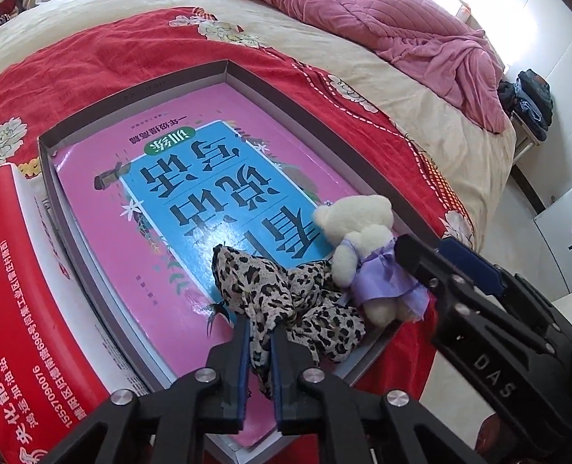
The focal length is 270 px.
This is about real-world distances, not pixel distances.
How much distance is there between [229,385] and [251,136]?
8.85 inches

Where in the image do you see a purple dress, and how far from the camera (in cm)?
(367, 253), 17.1 cm

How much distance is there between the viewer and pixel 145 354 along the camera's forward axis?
133mm

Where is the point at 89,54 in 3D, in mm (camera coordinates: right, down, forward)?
(-301, -297, 278)

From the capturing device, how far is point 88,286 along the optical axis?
120mm

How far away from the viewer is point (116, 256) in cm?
16.1

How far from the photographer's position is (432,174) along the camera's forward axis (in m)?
0.292

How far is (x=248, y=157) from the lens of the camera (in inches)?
9.11

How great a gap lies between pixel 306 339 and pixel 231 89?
27.3cm

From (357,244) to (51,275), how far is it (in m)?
0.176

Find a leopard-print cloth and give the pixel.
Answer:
(287,297)

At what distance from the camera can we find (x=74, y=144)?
18.7 centimetres

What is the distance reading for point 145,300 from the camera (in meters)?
0.153

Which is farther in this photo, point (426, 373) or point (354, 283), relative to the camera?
point (426, 373)

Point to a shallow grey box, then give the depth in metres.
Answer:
[142, 94], 0.222 metres

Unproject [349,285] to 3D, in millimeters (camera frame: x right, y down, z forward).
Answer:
(40, 33, 166)

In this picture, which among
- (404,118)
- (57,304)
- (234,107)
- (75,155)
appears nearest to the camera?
(57,304)

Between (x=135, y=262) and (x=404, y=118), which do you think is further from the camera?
(x=404, y=118)

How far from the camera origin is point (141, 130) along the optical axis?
0.713 feet

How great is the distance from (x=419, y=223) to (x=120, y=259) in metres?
0.236
